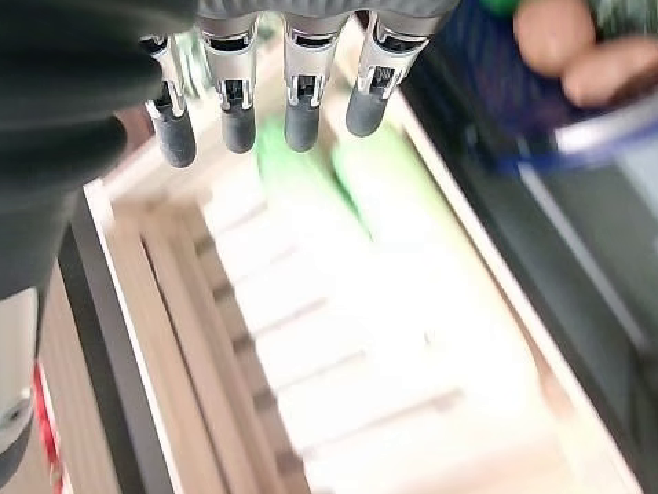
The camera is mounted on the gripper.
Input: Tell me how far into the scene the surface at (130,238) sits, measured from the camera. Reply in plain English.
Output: I'd estimate 53.5 centimeters.
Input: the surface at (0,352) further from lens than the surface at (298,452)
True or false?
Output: False
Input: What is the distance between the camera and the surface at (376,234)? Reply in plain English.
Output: Somewhere near 47.6 centimeters.
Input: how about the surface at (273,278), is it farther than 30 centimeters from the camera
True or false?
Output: True
